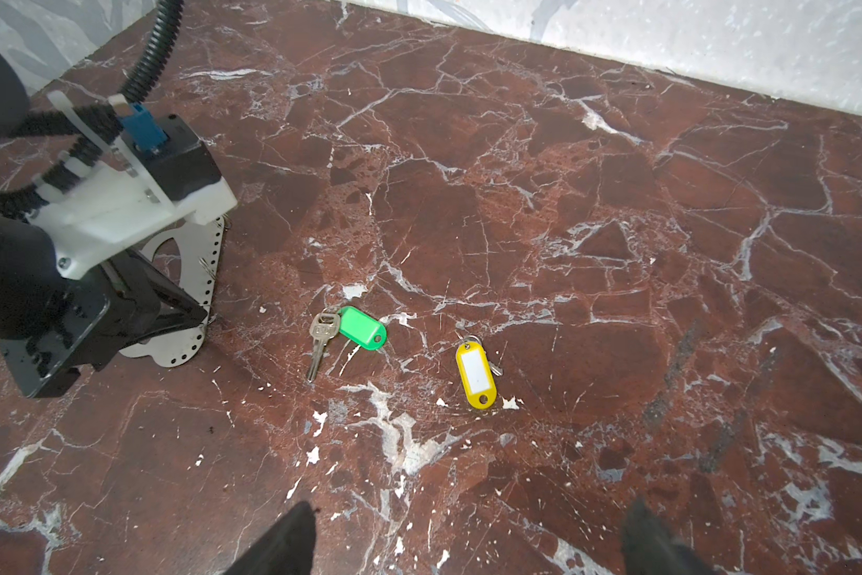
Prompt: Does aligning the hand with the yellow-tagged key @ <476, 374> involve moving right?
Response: yes

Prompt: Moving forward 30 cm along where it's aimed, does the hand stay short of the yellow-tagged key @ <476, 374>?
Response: no

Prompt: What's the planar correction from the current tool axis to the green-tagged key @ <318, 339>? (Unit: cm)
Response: left by 11.3 and down by 5.5

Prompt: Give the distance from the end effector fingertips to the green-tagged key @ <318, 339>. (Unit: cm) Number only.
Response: 22.3

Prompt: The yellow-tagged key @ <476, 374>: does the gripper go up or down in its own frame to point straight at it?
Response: down

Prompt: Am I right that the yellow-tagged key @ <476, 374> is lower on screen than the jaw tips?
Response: no

